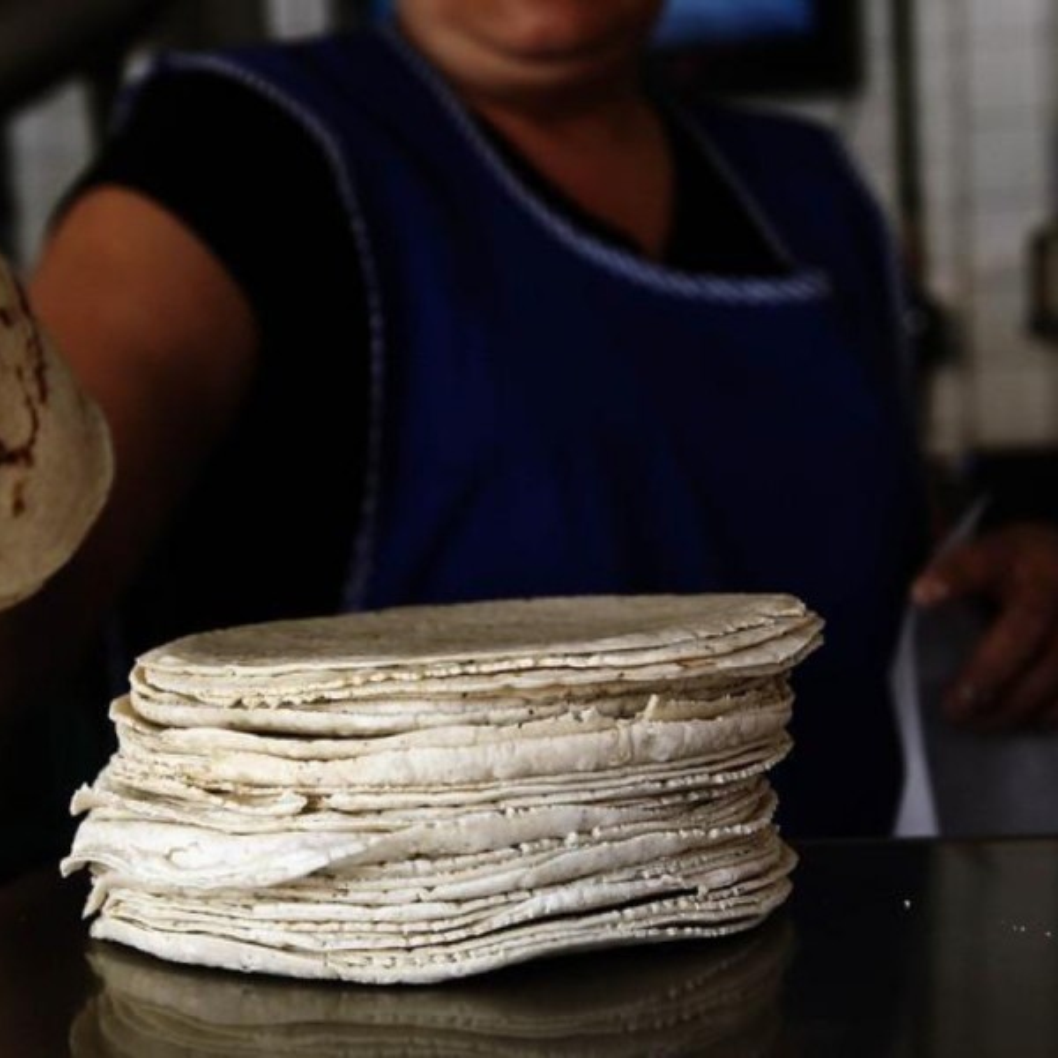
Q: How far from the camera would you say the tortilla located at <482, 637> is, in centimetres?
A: 76.9 cm
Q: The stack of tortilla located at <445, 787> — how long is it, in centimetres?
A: 16.4 cm
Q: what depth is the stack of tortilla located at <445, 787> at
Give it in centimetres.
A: 70.9 cm
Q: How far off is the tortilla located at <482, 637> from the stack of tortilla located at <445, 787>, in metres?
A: 0.069 m
